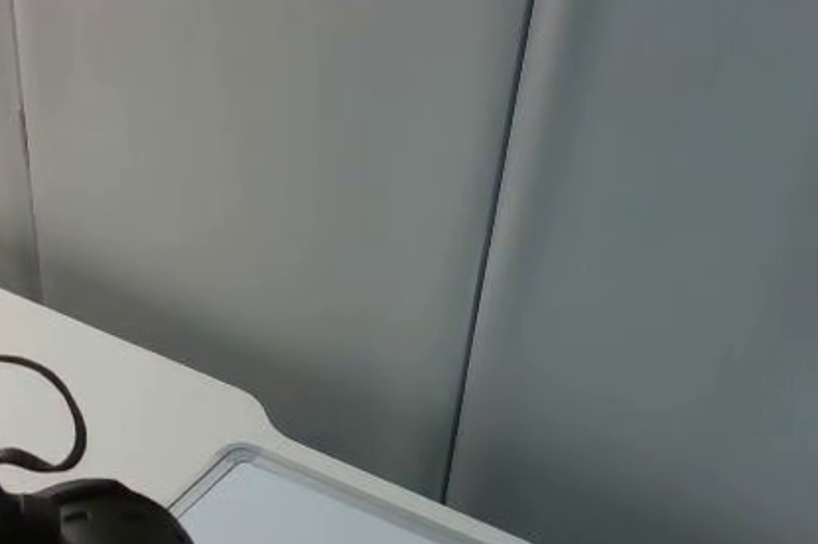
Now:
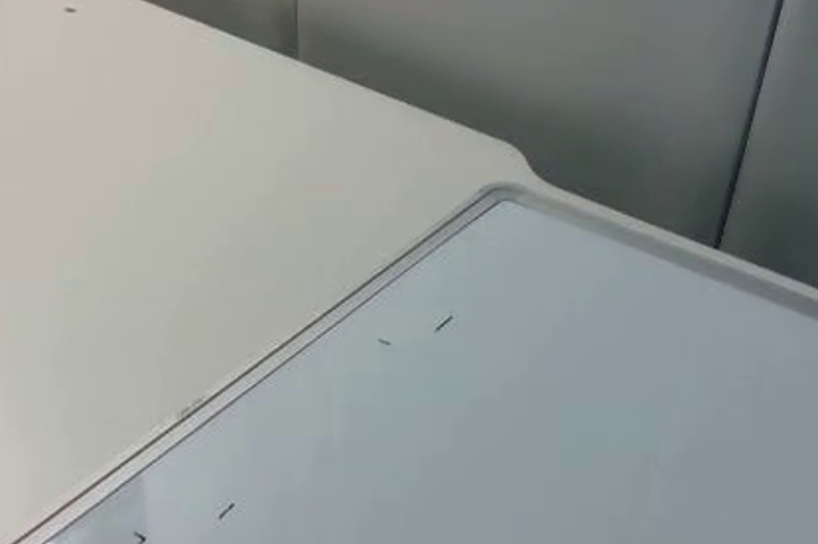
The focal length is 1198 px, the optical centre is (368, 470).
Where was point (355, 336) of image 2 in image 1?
out of view
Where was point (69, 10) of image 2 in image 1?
out of view
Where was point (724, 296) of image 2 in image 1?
out of view
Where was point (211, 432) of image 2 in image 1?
out of view
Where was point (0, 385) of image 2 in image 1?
out of view
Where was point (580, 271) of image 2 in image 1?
[315, 537]
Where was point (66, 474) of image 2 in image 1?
out of view
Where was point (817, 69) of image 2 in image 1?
[516, 345]
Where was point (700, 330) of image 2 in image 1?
out of view
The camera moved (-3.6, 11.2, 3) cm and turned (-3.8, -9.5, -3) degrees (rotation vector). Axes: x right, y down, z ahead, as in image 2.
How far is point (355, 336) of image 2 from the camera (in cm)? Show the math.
Match in image 1: out of view, so can't triangulate
Estimated depth: about 66.7 cm
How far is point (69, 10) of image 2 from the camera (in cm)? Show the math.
Match in image 1: out of view, so can't triangulate
Estimated depth: about 98.4 cm
